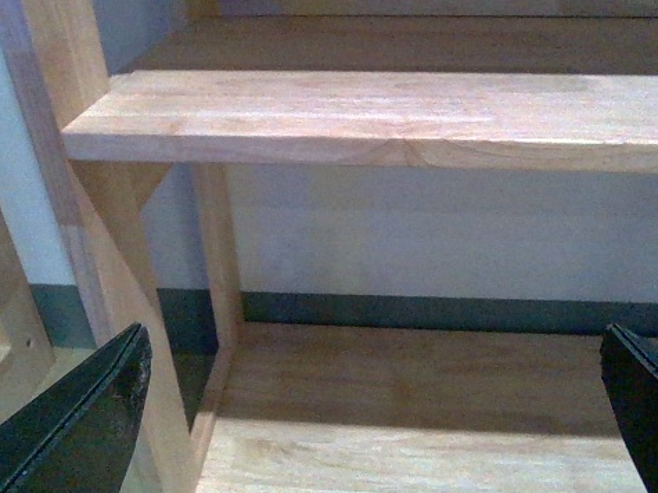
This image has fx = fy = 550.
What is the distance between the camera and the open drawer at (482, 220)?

not in the image

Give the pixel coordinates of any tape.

no tape in this image

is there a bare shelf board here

yes

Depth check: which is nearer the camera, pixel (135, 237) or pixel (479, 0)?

pixel (135, 237)

